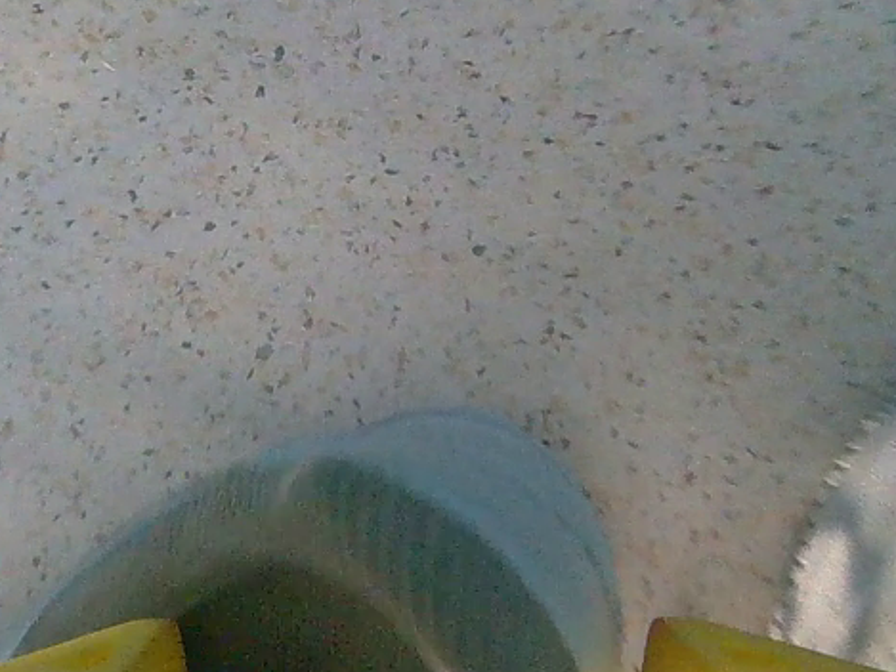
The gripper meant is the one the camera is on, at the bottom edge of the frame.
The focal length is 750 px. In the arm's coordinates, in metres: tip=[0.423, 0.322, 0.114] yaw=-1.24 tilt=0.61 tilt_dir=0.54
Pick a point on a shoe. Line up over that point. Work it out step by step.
Shoe: pixel (362, 543)
Going straight down, the gripper lands at: (466, 568)
Gap right in the image ~ -0.005 m
Gap up in the image ~ 0.014 m
Image right, in the arm's axes = (cos(yaw), sin(yaw)) = (cos(-1.24), sin(-1.24)) = (0.325, -0.946)
Image up, in the arm's axes = (-sin(yaw), cos(yaw)) = (0.946, 0.325)
Move = gap right * image right + gap up * image up = -0.005 * (0.325, -0.946) + 0.014 * (0.946, 0.325) = (0.012, 0.009) m
New position = tip + move = (0.423, 0.322) + (0.012, 0.009) = (0.435, 0.331) m
Length of the move = sqrt(0.012**2 + 0.009**2) = 0.015 m
Already lined up (within 0.02 m)? 0.015 < 0.02, so yes
